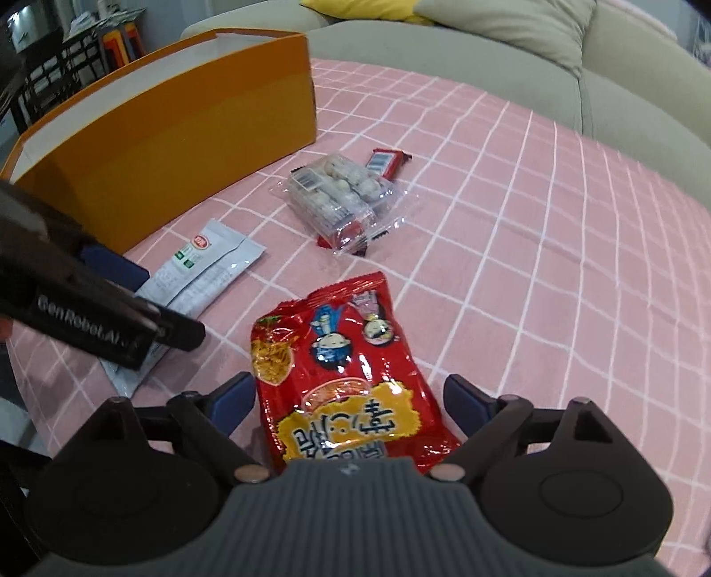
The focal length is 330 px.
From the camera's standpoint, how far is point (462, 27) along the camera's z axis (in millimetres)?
585

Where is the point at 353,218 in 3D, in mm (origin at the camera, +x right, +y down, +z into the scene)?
(1, -51, 206)

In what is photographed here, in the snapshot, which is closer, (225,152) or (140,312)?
(140,312)

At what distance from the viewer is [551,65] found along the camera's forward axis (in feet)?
1.70

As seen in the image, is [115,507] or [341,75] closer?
[115,507]

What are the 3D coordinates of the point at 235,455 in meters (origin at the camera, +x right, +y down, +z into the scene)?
(-0.025, 0.033, 0.062)

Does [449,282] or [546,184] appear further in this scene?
[546,184]

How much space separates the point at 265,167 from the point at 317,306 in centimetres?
19.0

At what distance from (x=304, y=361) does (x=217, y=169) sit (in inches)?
7.86

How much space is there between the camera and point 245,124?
0.24m

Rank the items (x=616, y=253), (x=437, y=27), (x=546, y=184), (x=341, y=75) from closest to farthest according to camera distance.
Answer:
(x=616, y=253) → (x=546, y=184) → (x=341, y=75) → (x=437, y=27)

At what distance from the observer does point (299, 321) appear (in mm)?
149

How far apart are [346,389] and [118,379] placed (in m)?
0.15

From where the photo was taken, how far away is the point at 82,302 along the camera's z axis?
0.278ft

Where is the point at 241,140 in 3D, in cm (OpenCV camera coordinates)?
(-9.3, -13.3, 24.6)

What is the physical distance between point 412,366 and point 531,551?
0.10 meters

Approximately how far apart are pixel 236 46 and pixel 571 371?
0.45m

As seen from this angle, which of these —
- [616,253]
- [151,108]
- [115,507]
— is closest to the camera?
[115,507]

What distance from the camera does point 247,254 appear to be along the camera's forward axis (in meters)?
0.21

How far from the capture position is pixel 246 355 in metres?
0.18

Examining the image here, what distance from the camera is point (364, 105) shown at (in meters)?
0.34

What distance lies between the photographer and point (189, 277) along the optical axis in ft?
0.67

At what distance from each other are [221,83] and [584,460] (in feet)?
0.94
